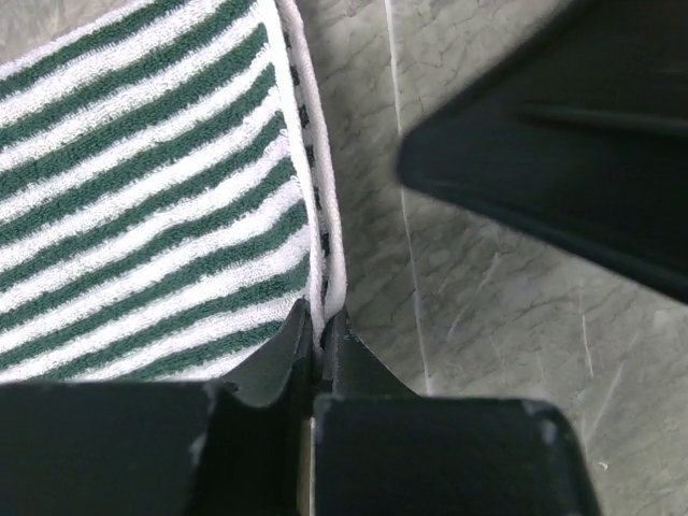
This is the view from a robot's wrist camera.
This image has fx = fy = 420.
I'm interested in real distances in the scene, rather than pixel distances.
The spot at pixel [258, 325] and the spot at pixel [102, 68] sit about 5.1 inches from each other.
Seen from the camera, of the spot at pixel [584, 361] and the spot at pixel [655, 155] the further one is the spot at pixel [584, 361].
The distance from the camera to the spot at pixel [102, 68] is 7.1 inches.
The range from the camera to the spot at pixel [273, 485] is 2.4 inches.
The image puts the spot at pixel [432, 54] at a depth of 7.0 inches.
The distance from the camera to the spot at pixel [39, 183] is 7.3 inches.
